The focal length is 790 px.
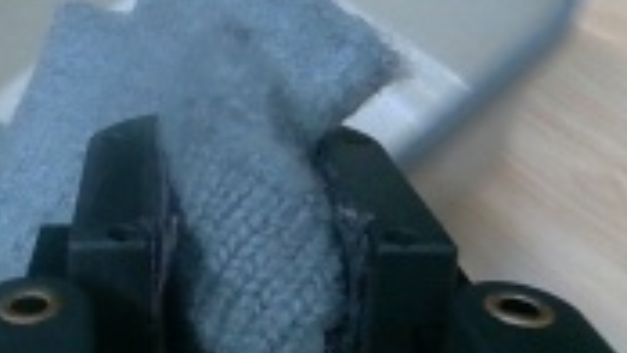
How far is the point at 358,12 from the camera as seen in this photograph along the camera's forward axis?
1.127 ft

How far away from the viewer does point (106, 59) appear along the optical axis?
12.0 cm

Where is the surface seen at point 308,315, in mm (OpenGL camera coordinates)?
(-1, -15, -87)

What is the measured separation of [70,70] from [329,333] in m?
0.063

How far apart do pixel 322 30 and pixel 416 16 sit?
215 millimetres

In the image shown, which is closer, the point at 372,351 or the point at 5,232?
the point at 372,351

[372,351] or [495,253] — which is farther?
[495,253]

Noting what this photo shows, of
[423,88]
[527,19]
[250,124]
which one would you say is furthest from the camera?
[423,88]

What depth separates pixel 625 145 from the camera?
0.311 meters

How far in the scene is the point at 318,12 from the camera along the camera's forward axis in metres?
0.115

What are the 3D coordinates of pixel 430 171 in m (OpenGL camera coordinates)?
(0.033, 0.002, -0.243)

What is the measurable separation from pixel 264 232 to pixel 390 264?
18mm

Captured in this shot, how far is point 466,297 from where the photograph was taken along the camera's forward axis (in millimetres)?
78

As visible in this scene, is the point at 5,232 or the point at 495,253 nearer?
the point at 5,232

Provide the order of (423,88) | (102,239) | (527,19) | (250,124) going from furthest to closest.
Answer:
(423,88)
(527,19)
(250,124)
(102,239)

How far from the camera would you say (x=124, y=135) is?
0.100m

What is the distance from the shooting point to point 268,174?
9.4 centimetres

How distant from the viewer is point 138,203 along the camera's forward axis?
8.1 cm

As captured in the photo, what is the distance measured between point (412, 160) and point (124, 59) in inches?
4.31

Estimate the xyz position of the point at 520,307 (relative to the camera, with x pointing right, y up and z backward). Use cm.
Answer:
(1.8, -1.2, -7.8)

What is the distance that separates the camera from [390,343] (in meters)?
0.082

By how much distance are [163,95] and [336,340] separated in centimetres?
4.2

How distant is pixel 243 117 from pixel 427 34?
232 millimetres
